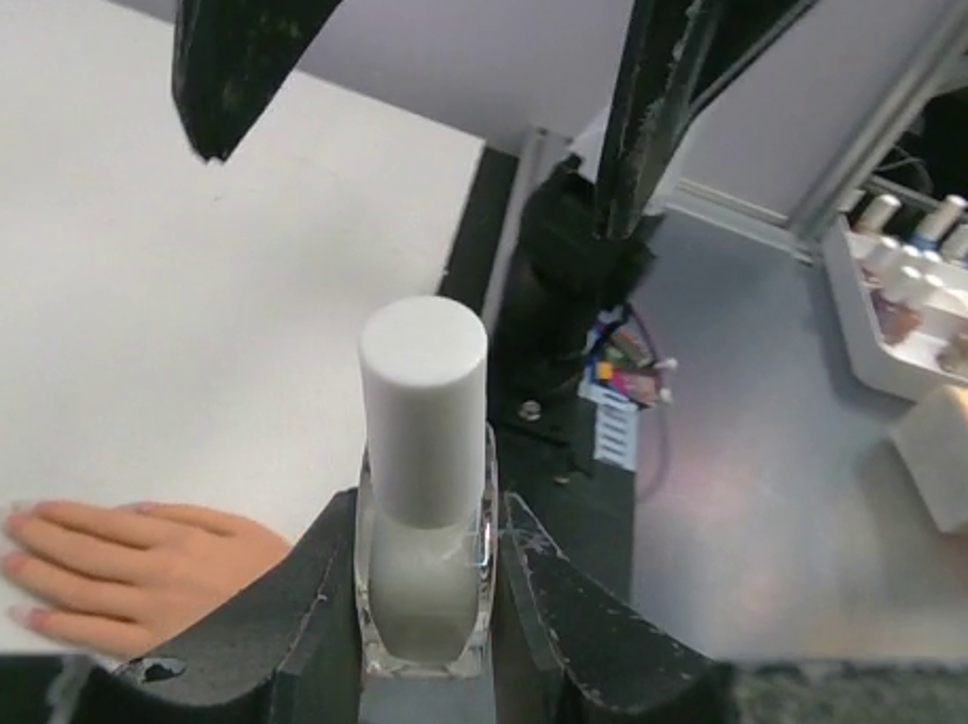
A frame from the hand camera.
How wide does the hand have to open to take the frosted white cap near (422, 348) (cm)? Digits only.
1.5
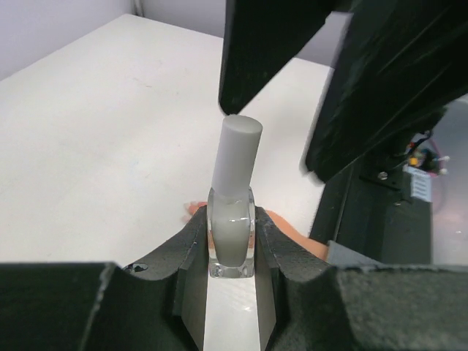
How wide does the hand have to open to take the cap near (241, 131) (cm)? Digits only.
1.6
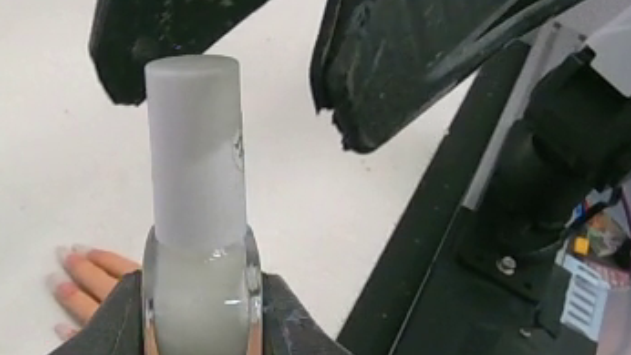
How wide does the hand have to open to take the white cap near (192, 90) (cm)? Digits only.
1.5
